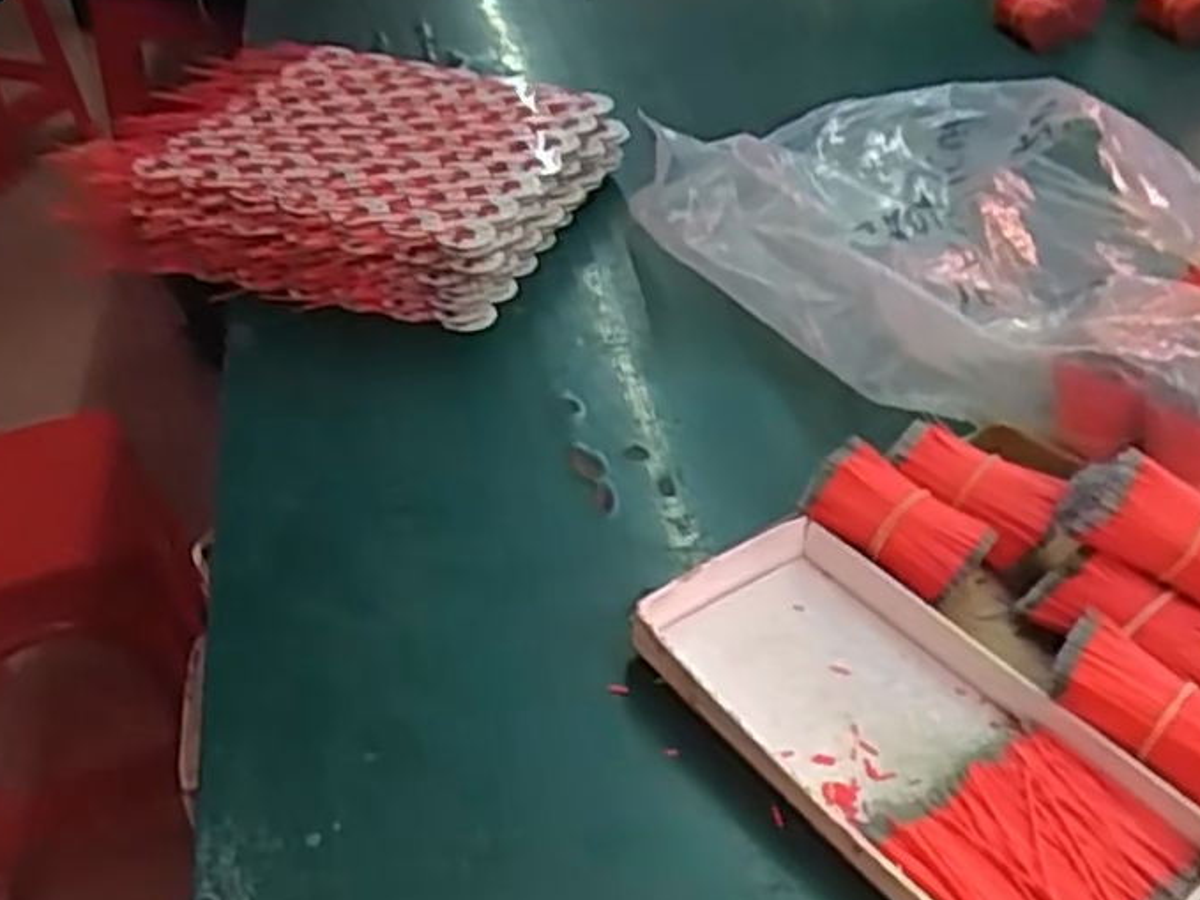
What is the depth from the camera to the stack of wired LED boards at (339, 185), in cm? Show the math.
Opposite edges: (57, 154), (554, 241)
Physical size across the view ≈ 29.7 cm
Size in pixels = √((554 − 57)² + (241 − 154)²) = 505 px
Focal length ≈ 1120 px
Depth = focal length × physical size / size in pixels = 1120 × 29.7 / 505 = 65.9 cm
